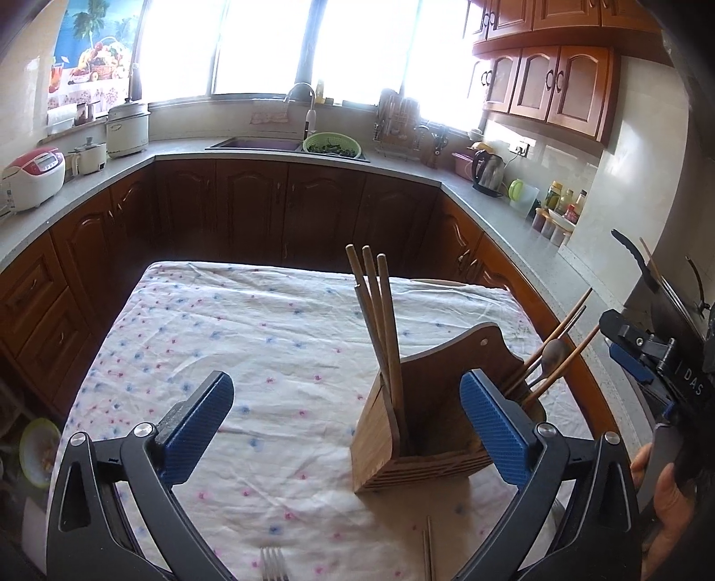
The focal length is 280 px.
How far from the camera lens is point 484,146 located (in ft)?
4.59

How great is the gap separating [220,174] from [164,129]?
0.92 meters

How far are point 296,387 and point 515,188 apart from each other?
4.102 feet

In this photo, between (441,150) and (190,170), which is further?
(441,150)

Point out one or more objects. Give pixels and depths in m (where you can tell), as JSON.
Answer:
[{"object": "fork", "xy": [273, 568]}, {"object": "cloth-covered bench", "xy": [268, 335], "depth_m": 0.375}, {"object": "wooden utensil holder", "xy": [371, 447], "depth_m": 0.192}]

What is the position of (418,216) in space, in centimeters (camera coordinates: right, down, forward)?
(36.9, -38.1, 130.7)

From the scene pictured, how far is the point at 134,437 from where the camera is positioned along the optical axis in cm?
5.6

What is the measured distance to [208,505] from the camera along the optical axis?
0.18 meters

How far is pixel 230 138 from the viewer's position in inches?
53.49

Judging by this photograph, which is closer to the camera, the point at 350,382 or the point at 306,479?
the point at 306,479

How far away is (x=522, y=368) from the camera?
0.686 ft

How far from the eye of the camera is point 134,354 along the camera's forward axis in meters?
0.29

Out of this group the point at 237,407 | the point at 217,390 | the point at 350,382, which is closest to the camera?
the point at 217,390

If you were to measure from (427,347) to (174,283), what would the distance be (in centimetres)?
44.2

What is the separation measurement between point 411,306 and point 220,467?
1.274 feet

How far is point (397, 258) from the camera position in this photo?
1.46 meters

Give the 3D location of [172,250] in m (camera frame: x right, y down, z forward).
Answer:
(-0.974, -0.241, 1.340)

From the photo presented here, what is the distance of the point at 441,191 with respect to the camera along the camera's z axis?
118.8 centimetres
